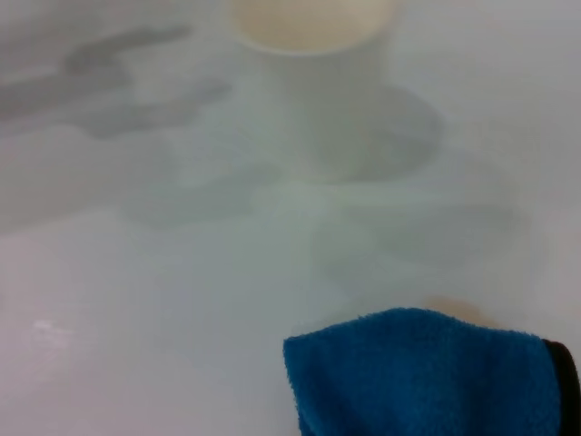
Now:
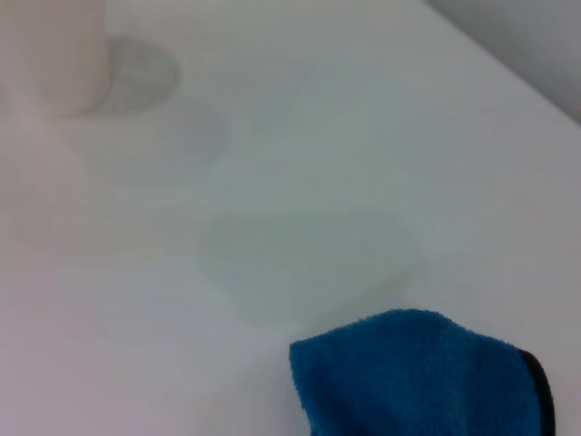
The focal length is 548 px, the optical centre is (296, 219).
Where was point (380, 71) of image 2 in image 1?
out of view
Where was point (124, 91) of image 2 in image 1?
[394, 146]
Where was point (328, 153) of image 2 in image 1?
out of view
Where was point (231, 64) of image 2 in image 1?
[503, 108]
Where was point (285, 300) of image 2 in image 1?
out of view
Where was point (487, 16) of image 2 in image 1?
out of view
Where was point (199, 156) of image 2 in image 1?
[493, 222]
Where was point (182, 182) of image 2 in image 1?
[481, 253]
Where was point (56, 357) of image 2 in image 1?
out of view
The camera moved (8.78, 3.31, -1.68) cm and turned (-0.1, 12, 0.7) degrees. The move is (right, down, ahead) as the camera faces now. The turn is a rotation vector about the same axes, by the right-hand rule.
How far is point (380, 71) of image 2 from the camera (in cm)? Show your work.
Match in image 1: out of view, so can't triangulate
Estimated depth ~ 35.0 cm
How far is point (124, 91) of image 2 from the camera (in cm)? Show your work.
Match in image 1: (394, 146)
Lens distortion: small
Corrected for the turn = (394, 146) rotated by (0.1, -12, -0.7) degrees = (277, 146)
Parallax in x = 277 - 124 = 153 px
Pixels from centre = 277 - 296 = -19 px
Depth = (focal length * move right - pixels from centre * move ahead) / parallax = (548 * 8.78 - (-19) * (-1.68)) / 153 = (4811.44 - 31.92) / 153 = 4779.52 / 153 = 31.2 cm
